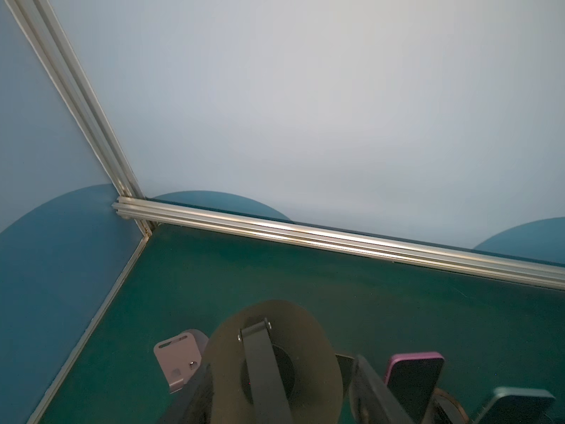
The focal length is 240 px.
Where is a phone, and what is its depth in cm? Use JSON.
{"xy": [516, 405], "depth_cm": 26.2}
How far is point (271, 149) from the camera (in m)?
0.424
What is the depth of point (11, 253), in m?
0.343
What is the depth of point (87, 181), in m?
0.457
